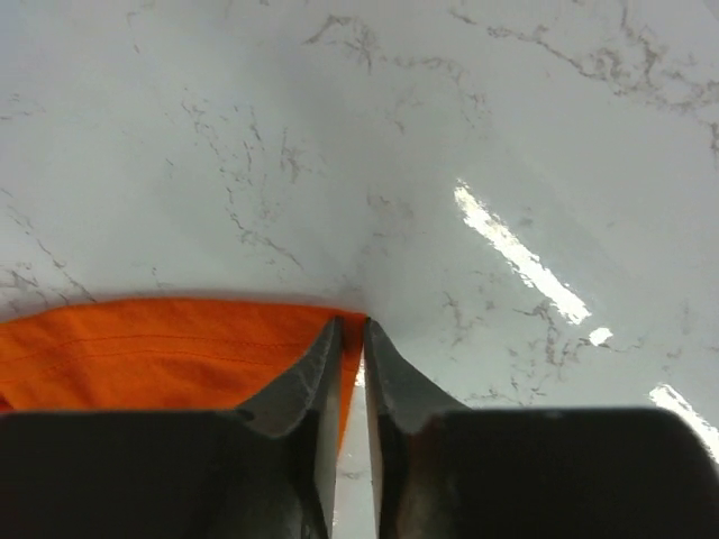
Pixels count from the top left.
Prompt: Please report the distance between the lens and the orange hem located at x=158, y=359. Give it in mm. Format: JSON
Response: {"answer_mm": 158}

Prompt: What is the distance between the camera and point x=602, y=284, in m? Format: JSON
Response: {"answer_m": 0.141}

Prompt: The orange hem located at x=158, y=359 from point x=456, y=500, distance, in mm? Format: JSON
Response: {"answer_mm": 146}

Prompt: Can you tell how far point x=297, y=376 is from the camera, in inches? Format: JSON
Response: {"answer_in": 3.8}

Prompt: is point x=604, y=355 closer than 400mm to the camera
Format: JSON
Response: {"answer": true}

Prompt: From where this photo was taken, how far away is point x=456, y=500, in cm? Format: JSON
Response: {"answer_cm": 3.8}

